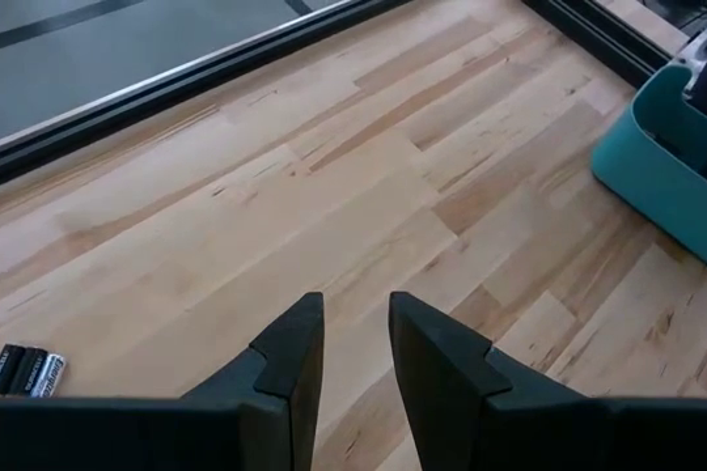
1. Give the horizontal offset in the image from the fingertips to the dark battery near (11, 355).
Left by 22.0 centimetres.
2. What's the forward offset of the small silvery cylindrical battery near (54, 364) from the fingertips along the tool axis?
14.3 centimetres.
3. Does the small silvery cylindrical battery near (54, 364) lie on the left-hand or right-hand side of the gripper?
Left.
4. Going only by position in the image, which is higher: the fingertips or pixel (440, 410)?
The fingertips.
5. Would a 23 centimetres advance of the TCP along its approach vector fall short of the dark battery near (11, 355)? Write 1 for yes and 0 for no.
0
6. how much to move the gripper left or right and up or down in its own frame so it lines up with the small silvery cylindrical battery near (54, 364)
Left by 19.4 centimetres; down by 12.3 centimetres.
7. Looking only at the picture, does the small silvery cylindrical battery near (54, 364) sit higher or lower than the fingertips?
Lower.
